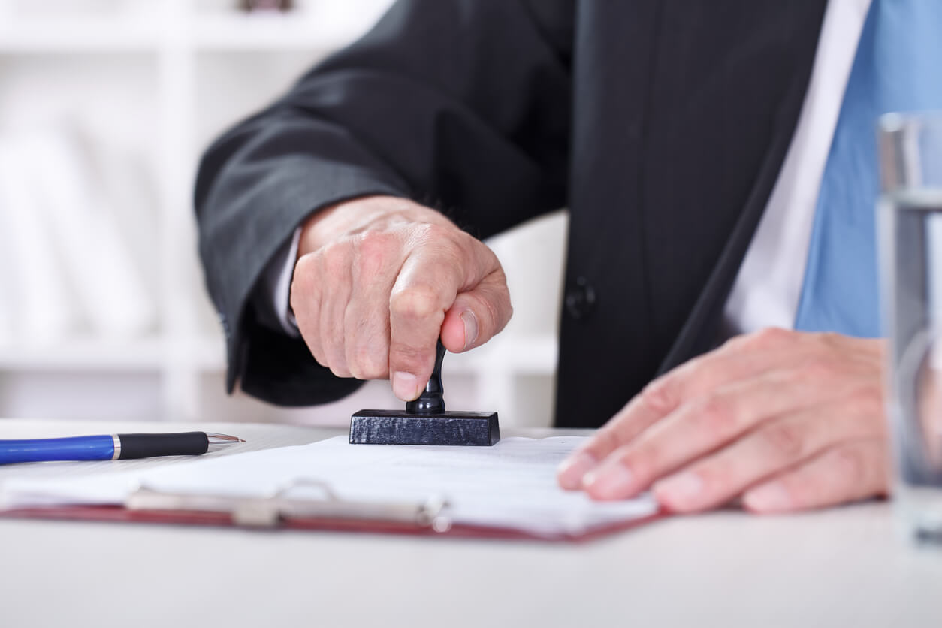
Depth estimate for the metal clip, please.
(A) 45 cm (B) 10 cm (C) 95 cm (D) 21 cm
A
Which of these is closer to the viewer: the rubber stamp or the spot at pixel (x=809, y=64)?
(A) the spot at pixel (x=809, y=64) (B) the rubber stamp
B
Work out how far the spot at pixel (x=770, y=341) is from the camera's viewpoint.
(A) 54 cm (B) 39 cm
A
As seen in the photo, which lies farther from the camera: the spot at pixel (x=710, y=509) or the spot at pixel (x=430, y=272)?
(A) the spot at pixel (x=430, y=272) (B) the spot at pixel (x=710, y=509)
A
I'd like to know the distance between the spot at pixel (x=430, y=272) and the metal clip at (x=297, y=505).
(A) 40 cm (B) 22 cm
B
